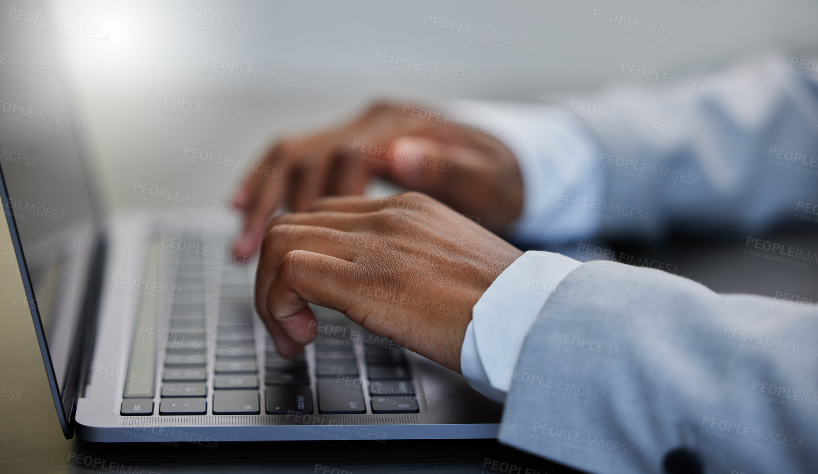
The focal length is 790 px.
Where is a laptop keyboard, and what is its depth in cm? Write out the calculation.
Location: (253, 361)
Edges: (135, 337), (412, 383)
Apparent size = √((412 - 135)² + (383 - 337)²) = 281 px
Physical size ≈ 11.5 cm
Distance from the camera = focal length · physical size / apparent size = 790 · 11.5 / 281 = 32.3 cm
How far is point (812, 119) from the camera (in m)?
0.48
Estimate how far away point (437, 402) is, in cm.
30.2
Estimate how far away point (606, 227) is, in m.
0.48
